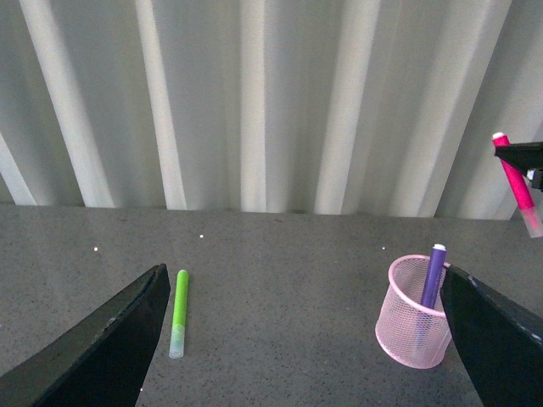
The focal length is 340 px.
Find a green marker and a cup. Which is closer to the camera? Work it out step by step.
Green marker: pixel (179, 312), depth ≈ 42.6 cm
Cup: pixel (414, 326), depth ≈ 35.2 cm
Compare the depths: 35.2 < 42.6
Closer: cup
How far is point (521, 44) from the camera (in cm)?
52.4
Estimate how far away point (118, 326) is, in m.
0.072
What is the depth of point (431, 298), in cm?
38.4
